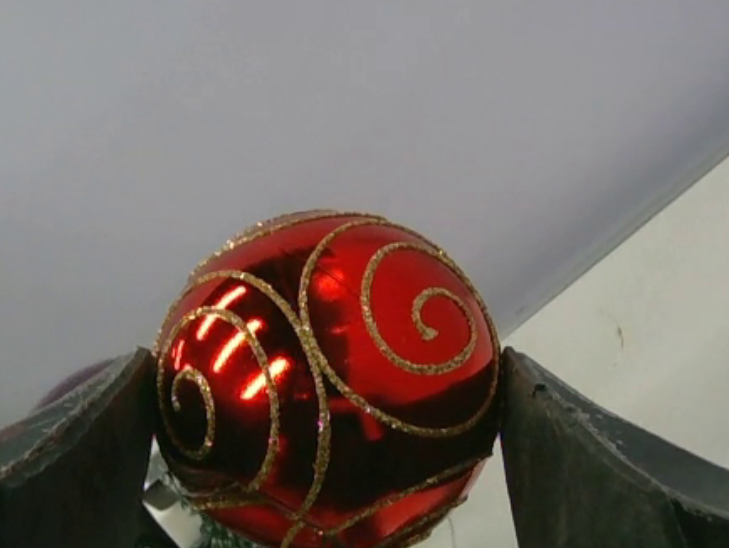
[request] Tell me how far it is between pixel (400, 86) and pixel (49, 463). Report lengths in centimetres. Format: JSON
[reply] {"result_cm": 60.9}
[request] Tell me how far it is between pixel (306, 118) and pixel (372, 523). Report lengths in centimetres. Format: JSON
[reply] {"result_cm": 56.0}
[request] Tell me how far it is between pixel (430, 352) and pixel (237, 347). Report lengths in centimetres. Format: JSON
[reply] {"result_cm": 3.5}
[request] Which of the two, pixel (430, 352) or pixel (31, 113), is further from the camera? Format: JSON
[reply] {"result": "pixel (31, 113)"}
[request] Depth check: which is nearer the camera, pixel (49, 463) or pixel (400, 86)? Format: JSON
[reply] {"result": "pixel (49, 463)"}
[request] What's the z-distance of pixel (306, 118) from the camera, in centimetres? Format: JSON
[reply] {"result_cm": 64.1}
